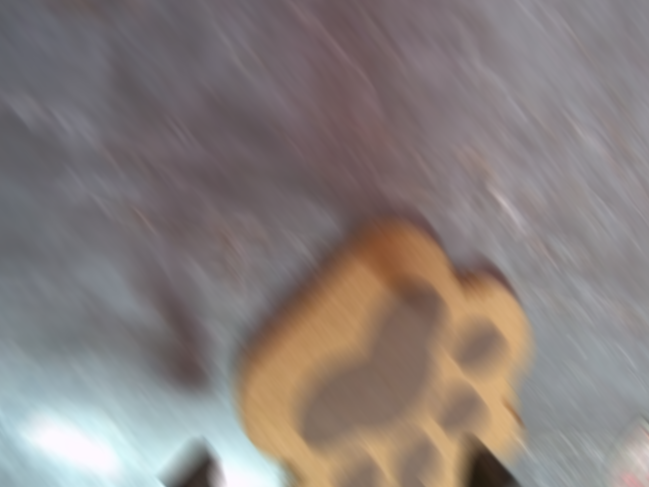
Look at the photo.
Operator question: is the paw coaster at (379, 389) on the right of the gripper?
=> Yep
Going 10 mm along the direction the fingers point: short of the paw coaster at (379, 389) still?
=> Yep
